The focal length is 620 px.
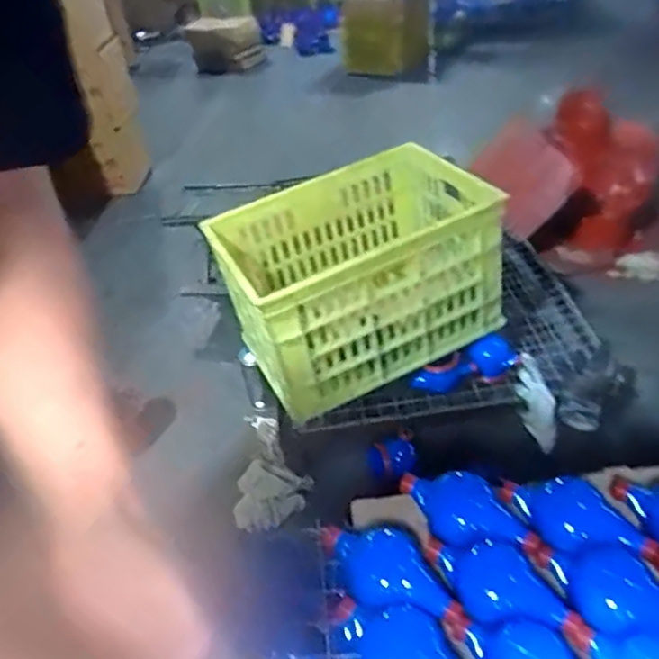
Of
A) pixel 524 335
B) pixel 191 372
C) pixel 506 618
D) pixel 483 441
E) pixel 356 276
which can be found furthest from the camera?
pixel 191 372

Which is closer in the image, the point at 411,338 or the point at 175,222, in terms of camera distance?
the point at 411,338

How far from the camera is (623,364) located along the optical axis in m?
1.398

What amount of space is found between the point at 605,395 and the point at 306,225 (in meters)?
0.705

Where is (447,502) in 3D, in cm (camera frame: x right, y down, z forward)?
(13.3, 19.4, 69.8)

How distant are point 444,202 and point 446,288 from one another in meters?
0.240

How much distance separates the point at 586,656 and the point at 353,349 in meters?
0.682

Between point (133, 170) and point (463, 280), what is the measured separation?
5.093 feet

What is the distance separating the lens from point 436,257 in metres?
1.130

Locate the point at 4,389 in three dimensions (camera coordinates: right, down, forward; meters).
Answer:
(-0.177, 0.033, 0.340)

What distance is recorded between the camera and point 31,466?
0.336 meters

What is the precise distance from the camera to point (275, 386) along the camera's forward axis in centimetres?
125.0

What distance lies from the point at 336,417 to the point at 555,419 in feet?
1.454

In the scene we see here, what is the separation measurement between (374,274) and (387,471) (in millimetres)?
379

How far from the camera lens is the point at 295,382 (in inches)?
45.71

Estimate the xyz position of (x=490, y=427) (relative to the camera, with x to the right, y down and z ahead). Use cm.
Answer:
(32.5, 19.8, 125.8)

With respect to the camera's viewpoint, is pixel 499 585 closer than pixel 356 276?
Yes

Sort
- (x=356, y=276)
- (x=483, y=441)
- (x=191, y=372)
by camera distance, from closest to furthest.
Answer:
(x=356, y=276) → (x=483, y=441) → (x=191, y=372)

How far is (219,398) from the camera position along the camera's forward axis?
1.618 m

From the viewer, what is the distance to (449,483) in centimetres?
71.4

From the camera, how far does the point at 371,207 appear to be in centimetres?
143.8

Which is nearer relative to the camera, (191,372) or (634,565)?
(634,565)

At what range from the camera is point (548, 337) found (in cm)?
139.0
